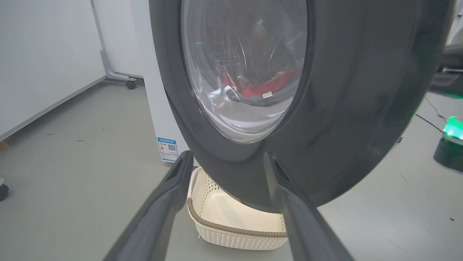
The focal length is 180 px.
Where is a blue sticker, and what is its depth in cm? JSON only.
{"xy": [167, 149], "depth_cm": 63.9}
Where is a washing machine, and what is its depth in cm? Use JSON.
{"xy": [153, 101], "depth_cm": 52.3}
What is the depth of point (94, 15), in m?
0.941
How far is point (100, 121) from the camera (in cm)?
87.0
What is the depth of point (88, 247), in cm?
44.0
